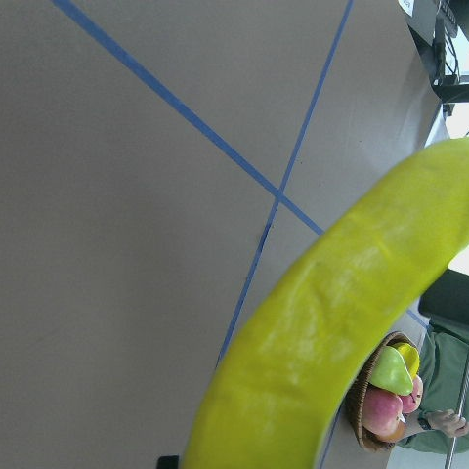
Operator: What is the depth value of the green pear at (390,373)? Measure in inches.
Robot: Around 31.1 in.
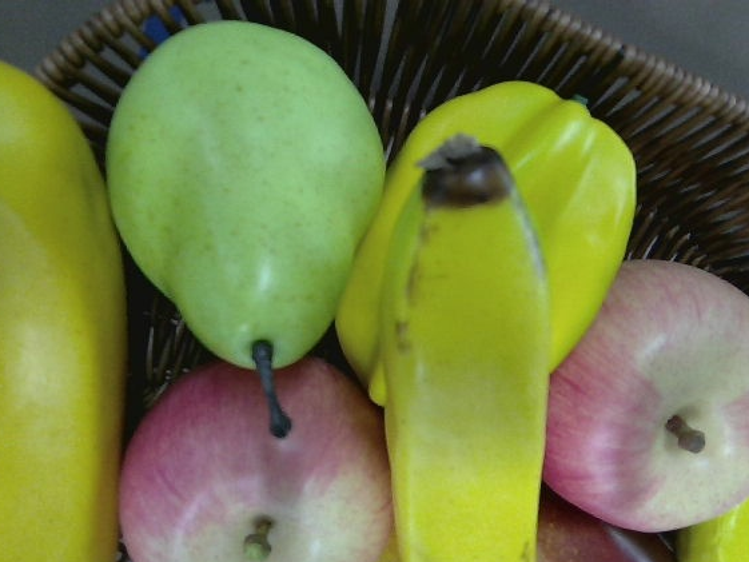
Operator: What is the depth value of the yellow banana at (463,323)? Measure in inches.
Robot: Around 4.5 in.
